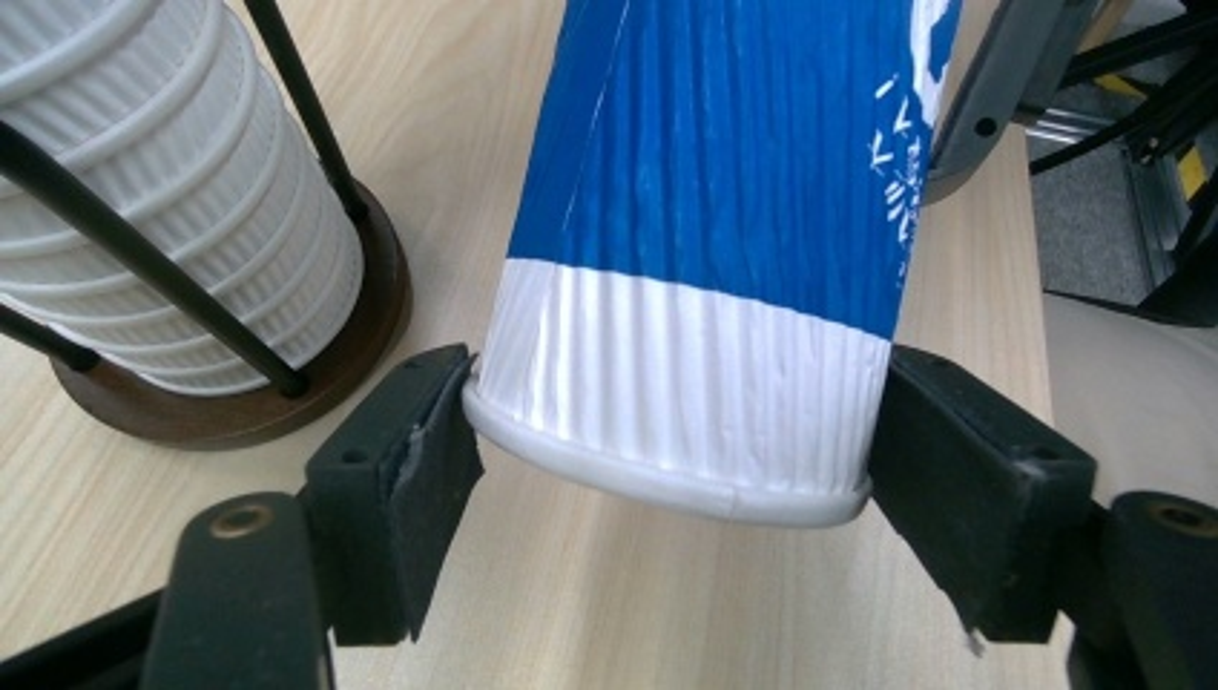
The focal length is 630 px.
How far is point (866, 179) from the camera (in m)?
0.069
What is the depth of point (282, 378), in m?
0.175
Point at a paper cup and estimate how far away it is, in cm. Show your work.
Location: (679, 380)
Edge pixels: (524, 201), (903, 272)
Apparent span = sqrt((903 - 524)^2 + (272 - 201)^2) = 386 px
True span: about 4.6 cm
Distance from the camera = focal length * true span / apparent span = 630 * 4.6 / 386 = 7.5 cm
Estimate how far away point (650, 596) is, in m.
0.179
